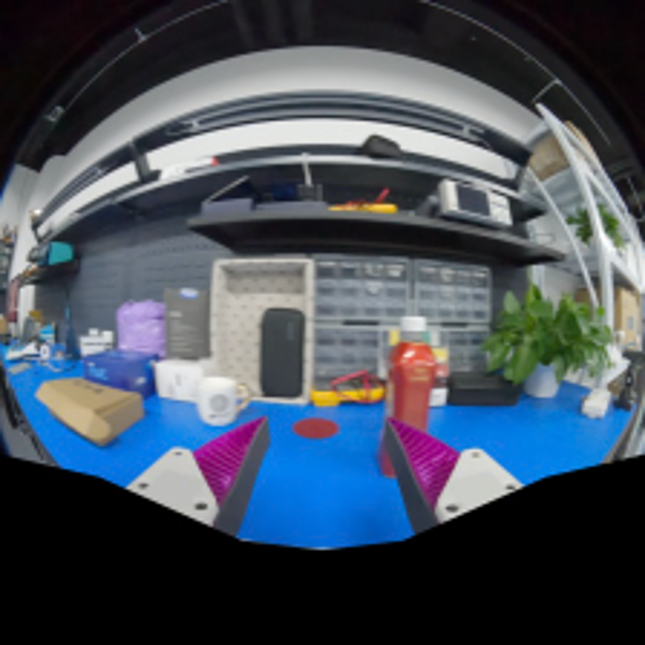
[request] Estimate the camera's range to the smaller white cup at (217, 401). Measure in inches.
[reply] ~16.7 in
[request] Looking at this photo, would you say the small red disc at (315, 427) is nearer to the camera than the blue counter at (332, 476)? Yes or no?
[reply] No
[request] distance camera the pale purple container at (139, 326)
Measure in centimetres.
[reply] ~61.1 cm
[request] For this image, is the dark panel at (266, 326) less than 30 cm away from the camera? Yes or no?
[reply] No
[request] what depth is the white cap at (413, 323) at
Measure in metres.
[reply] ~0.297 m
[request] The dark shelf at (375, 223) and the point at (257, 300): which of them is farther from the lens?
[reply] The point at (257, 300)
